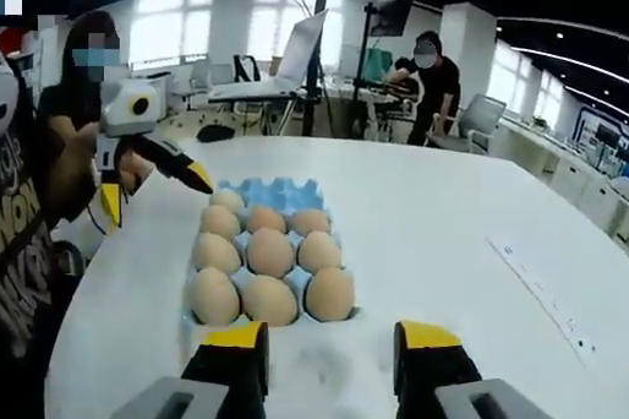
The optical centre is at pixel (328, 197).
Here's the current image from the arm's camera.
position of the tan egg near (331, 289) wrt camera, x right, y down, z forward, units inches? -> (0.0, 2.7, 7.9)
